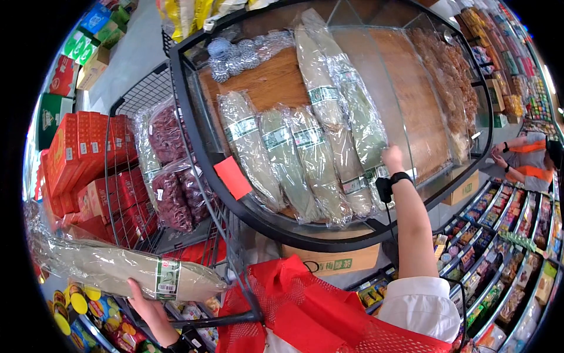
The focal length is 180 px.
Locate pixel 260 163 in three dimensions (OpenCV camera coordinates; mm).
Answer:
(-115, -80, 539)

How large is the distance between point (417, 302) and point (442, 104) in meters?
0.94

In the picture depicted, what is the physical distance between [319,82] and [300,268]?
57.5 centimetres

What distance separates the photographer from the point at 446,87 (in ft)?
1.81

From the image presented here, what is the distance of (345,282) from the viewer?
1.47m

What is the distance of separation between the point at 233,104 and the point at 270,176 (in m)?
0.26

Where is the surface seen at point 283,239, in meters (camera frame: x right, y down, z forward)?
(-0.038, 0.125, 0.437)

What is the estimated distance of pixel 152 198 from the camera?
61.8 centimetres

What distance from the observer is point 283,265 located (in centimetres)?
48.6

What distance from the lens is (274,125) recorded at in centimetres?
51.8

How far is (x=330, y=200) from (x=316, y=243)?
0.527 feet

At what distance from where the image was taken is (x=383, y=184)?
0.43 metres

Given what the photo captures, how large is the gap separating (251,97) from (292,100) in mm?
133

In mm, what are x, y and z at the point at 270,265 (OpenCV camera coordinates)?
(-84, 228, 505)

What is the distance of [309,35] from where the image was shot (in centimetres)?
48.4

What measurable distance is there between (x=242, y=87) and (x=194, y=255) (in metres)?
0.55

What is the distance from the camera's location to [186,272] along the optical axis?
26.9 cm

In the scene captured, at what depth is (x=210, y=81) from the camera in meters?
0.49
